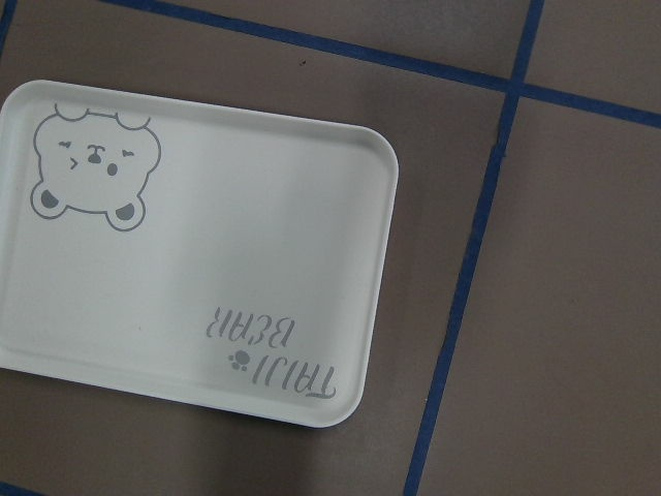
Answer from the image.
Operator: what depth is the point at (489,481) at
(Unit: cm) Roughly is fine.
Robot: 35 centimeters.
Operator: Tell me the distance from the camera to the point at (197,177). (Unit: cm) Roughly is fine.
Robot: 37 centimeters.
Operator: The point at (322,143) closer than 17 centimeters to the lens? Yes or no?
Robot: No.
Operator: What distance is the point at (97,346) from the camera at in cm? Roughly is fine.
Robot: 37 centimeters.
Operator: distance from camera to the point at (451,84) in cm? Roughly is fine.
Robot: 36 centimeters.
